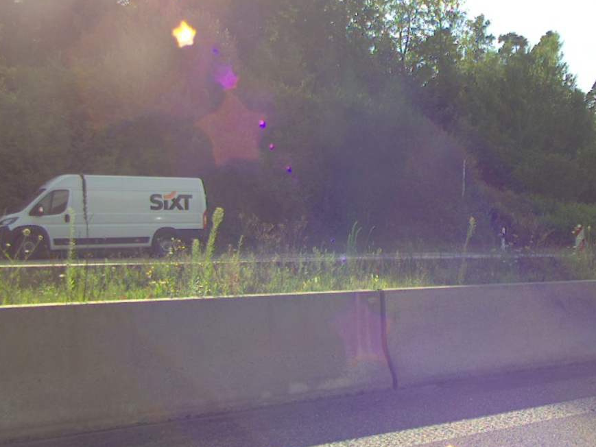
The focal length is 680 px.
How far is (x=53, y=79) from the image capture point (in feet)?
91.9

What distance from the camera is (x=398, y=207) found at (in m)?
34.0

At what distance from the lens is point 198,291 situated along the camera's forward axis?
5.65m

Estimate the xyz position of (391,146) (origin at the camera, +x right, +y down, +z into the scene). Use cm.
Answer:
(477, -377, 3395)

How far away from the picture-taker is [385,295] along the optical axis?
20.2 feet

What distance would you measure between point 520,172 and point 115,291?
141 ft

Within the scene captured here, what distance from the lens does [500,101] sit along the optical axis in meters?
63.0

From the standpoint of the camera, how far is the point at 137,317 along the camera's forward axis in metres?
5.06

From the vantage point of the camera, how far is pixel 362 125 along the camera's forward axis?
33.2 m

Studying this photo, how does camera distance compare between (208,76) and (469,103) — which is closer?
(208,76)

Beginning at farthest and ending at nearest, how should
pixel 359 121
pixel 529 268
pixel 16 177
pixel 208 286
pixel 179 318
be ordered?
pixel 359 121 → pixel 16 177 → pixel 529 268 → pixel 208 286 → pixel 179 318

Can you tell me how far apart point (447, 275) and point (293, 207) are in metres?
23.5

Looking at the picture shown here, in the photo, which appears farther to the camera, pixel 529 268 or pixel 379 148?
pixel 379 148

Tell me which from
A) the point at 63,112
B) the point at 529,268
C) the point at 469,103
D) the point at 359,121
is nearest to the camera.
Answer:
the point at 529,268

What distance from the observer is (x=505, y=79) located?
63.9 m

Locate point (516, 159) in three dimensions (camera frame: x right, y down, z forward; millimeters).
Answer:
(17492, -4929, 53242)

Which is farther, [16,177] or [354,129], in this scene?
[354,129]

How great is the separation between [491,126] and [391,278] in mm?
56706

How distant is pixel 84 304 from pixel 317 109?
28.9 m

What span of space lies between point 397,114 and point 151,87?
1481 centimetres

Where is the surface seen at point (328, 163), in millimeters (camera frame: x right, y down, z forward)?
(1497, -2779, 32390)

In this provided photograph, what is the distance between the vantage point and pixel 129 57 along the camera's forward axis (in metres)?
27.7

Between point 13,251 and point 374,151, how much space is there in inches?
715
